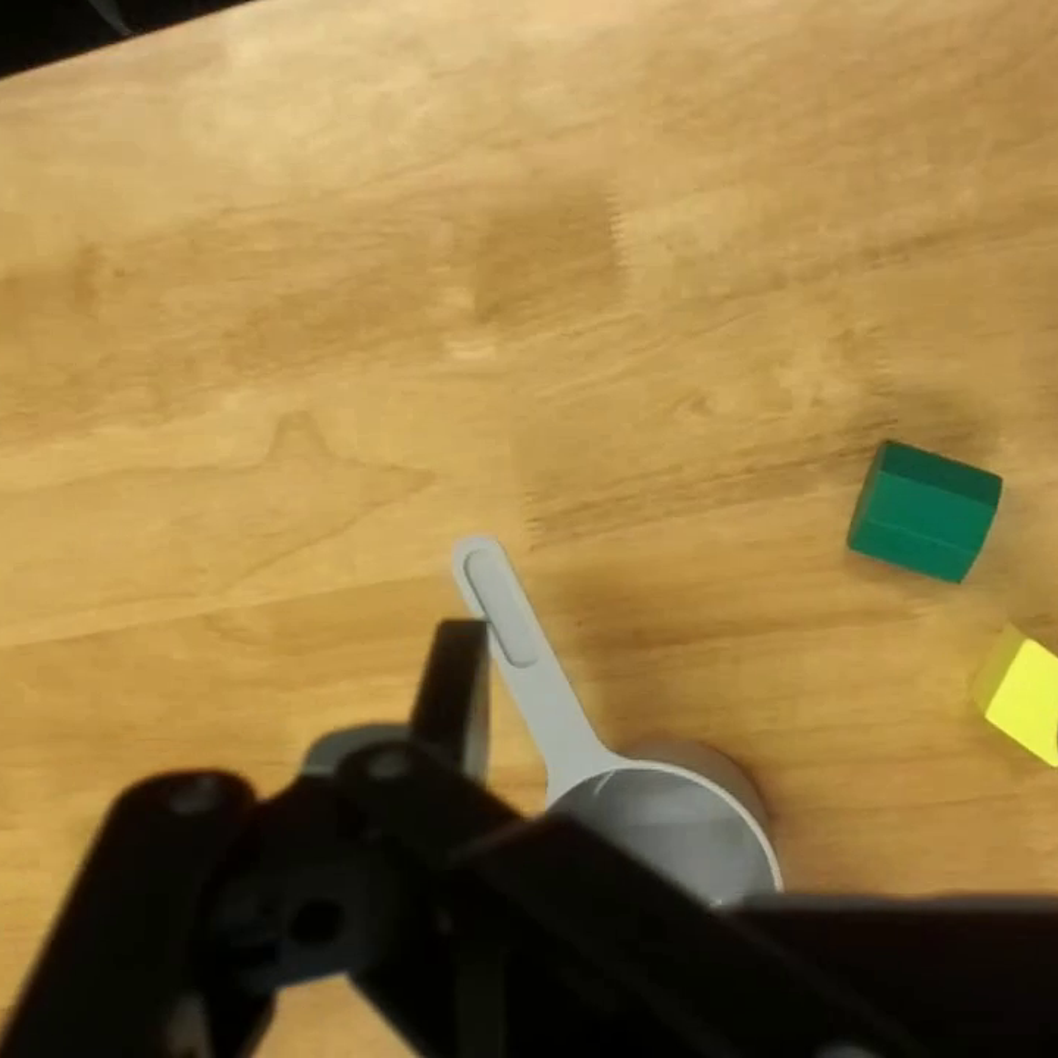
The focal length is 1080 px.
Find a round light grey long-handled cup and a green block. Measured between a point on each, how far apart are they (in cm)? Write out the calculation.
Round light grey long-handled cup: at (669, 803), depth ≈ 39.3 cm
Green block: at (930, 497), depth ≈ 33.2 cm
Gap across the image ≈ 13.3 cm
Depth gap = 39.3 − 33.2 = 6.1 cm
Distance = √(gap across the image² + depth gap²) = √(13.3² + 6.1²) = 14.6 cm
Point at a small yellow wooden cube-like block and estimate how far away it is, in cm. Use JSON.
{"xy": [1021, 673], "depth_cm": 33.4}
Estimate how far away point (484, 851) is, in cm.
9.3
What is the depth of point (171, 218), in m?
0.418
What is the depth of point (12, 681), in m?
0.450
